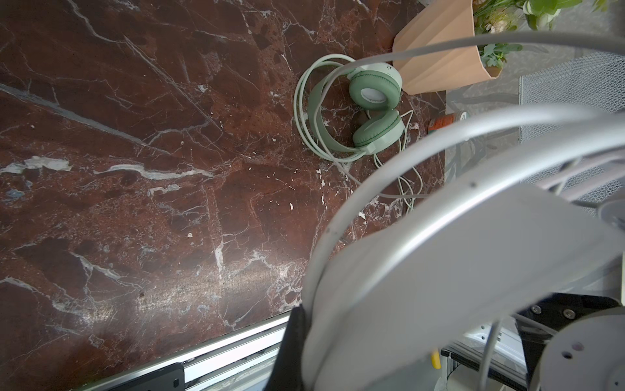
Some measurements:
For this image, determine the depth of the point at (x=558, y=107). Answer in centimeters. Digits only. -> 6.6
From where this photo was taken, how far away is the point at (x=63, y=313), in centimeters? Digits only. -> 24.0
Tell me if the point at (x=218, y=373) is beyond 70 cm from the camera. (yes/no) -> no
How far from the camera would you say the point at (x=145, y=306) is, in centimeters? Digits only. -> 28.2
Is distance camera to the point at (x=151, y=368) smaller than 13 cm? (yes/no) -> no
